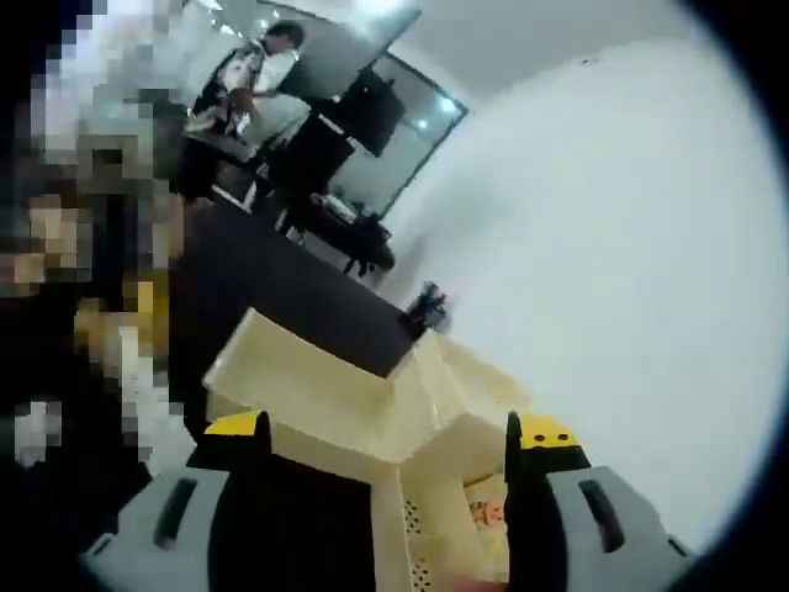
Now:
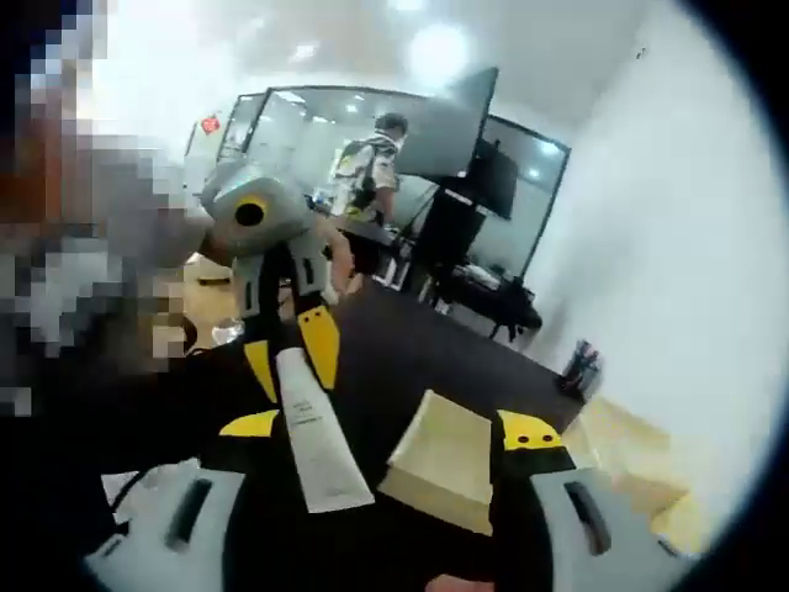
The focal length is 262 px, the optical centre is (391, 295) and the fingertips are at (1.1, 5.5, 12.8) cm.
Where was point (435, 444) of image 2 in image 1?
[263, 371]
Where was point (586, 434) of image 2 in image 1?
[419, 370]
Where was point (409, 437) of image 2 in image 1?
[227, 357]
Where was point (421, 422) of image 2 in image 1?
[240, 342]
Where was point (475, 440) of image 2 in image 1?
[305, 368]
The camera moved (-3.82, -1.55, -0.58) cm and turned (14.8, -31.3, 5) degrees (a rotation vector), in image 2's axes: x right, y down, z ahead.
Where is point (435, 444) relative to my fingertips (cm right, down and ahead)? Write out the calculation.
Same point in image 1: (263, 371)
Lens distortion: too large to triangulate
Depth by eye ≈ 24.7 cm
Right of the camera ≈ 4.8 cm
Down from the camera ≈ 16.1 cm
Offset = (right, down, depth) - fingertips = (4.8, 16.1, 24.7) - (1.1, 5.5, 12.8) = (3.7, 10.6, 11.9) cm
Between the fingers? no
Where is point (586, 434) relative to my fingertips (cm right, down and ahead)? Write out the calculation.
Same point in image 1: (419, 370)
Lens distortion: too large to triangulate
Depth by eye ≈ 19.8 cm
Right of the camera ≈ 21.6 cm
Down from the camera ≈ 15.4 cm
Offset = (right, down, depth) - fingertips = (21.6, 15.4, 19.8) - (1.1, 5.5, 12.8) = (20.5, 9.9, 7.0) cm
Between the fingers? no
